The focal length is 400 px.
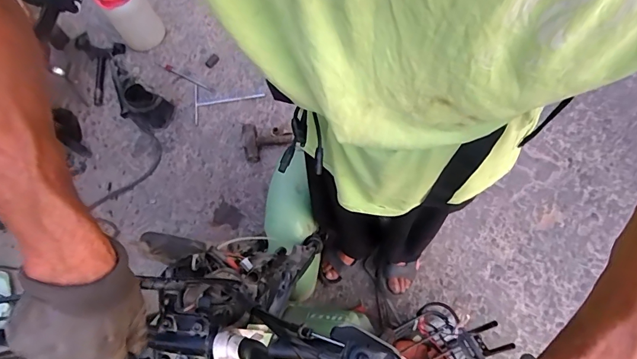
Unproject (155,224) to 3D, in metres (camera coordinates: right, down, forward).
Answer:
(-0.586, 0.162, 1.436)

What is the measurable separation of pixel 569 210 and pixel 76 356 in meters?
1.474

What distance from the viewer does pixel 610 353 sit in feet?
0.841

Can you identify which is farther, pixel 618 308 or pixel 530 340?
pixel 530 340

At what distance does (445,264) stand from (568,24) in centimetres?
117.8

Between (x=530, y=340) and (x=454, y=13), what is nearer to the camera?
(x=454, y=13)

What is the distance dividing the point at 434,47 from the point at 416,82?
4.8 centimetres

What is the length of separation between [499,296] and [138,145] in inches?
55.64

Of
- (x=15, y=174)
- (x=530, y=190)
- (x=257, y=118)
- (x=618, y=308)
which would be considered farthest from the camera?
(x=257, y=118)

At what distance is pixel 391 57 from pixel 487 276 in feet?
3.884

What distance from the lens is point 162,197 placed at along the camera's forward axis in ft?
4.766

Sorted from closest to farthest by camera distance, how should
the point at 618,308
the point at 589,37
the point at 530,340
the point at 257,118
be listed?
the point at 589,37
the point at 618,308
the point at 530,340
the point at 257,118

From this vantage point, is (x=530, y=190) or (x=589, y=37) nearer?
(x=589, y=37)

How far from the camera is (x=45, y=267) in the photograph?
1.027 ft

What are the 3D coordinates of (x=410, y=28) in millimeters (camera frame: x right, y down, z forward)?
(62, -101, 266)

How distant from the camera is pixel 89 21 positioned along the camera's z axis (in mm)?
1749

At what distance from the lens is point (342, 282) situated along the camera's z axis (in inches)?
51.49

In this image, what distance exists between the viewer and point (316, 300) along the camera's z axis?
4.204 ft

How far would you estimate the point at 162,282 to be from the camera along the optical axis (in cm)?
40.3

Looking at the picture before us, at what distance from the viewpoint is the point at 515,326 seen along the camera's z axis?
4.096 ft

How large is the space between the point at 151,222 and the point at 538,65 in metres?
1.429

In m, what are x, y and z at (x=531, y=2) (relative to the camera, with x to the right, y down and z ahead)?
(0.121, -0.100, 0.224)

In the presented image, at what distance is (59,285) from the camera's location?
31.8 centimetres
